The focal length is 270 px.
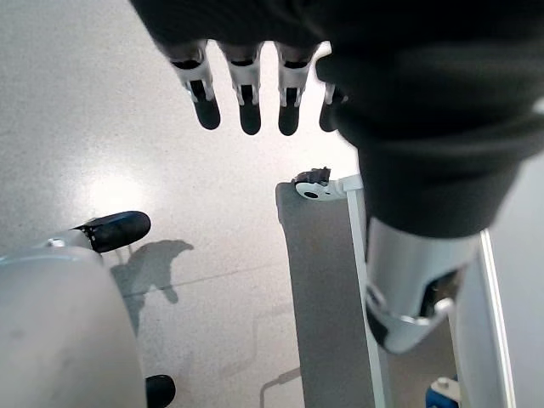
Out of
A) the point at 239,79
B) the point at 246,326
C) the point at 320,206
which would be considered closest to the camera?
the point at 239,79

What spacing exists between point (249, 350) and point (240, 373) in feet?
0.180

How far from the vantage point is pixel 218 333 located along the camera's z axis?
2.096 feet

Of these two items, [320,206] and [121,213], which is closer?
[121,213]

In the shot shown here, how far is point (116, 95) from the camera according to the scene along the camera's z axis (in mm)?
595

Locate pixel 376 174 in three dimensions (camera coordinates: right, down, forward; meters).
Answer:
(0.024, -0.011, 0.066)

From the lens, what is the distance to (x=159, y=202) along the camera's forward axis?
0.609 metres

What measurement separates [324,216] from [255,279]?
290 millimetres

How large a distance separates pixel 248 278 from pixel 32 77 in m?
0.628

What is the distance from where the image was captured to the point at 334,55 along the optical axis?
0.196 feet

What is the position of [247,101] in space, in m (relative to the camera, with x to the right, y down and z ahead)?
(-0.021, -0.081, 0.183)

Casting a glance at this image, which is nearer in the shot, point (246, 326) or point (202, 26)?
point (202, 26)

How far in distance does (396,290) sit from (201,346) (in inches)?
25.24

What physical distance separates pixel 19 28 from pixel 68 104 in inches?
7.02

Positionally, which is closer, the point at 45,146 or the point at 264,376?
the point at 45,146

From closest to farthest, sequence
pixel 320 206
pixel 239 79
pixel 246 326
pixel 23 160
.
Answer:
1. pixel 239 79
2. pixel 23 160
3. pixel 246 326
4. pixel 320 206

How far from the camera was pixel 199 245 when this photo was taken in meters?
0.637

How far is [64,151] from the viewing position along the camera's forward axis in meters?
0.548

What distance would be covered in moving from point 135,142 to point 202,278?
0.346 m

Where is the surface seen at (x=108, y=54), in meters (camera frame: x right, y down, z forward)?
(-0.379, -0.368, 0.596)

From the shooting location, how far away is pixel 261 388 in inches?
26.62

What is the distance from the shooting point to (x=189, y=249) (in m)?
0.627

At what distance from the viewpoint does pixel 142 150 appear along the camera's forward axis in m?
0.605
